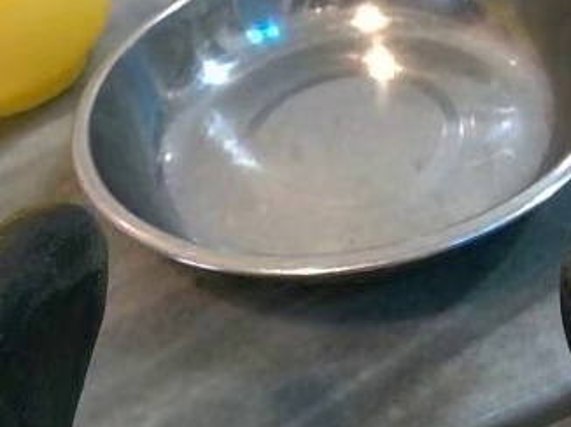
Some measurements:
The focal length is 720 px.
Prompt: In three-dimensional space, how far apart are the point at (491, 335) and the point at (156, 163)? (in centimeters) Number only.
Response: 11.5

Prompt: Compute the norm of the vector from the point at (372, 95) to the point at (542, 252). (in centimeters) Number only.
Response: 8.4

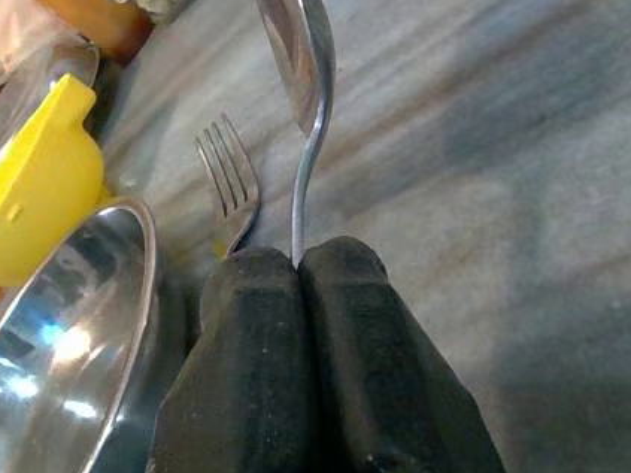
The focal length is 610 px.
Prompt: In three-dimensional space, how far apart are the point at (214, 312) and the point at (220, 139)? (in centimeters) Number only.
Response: 20.5

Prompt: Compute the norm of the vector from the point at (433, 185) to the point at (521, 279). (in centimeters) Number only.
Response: 3.9

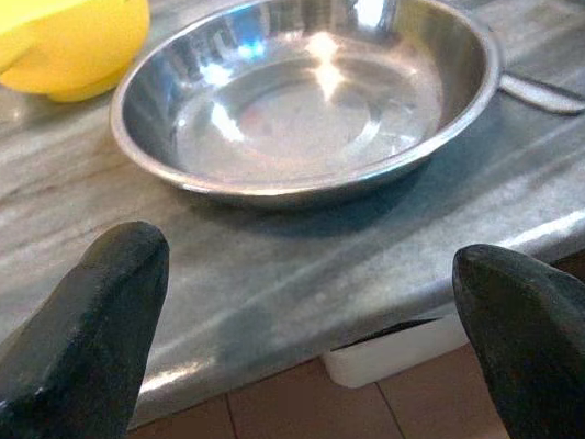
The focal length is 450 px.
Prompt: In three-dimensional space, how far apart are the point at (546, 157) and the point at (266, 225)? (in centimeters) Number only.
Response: 11.1

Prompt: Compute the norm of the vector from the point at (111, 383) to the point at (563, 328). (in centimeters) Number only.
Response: 6.9

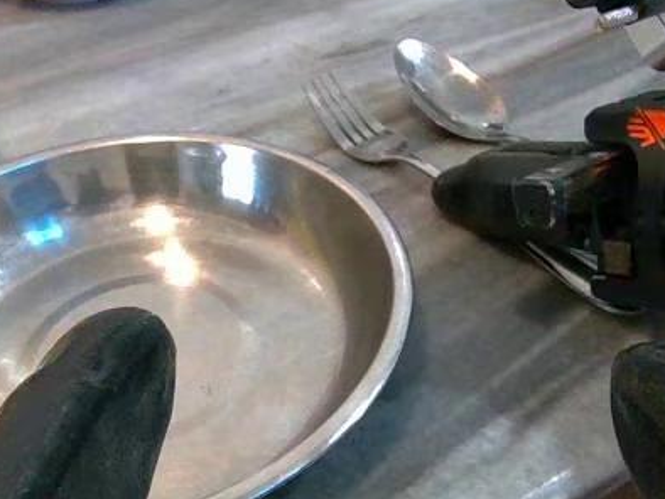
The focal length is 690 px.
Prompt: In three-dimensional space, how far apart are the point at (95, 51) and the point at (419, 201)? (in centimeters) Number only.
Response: 22.0

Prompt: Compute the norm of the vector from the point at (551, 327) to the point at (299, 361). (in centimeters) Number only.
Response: 8.1

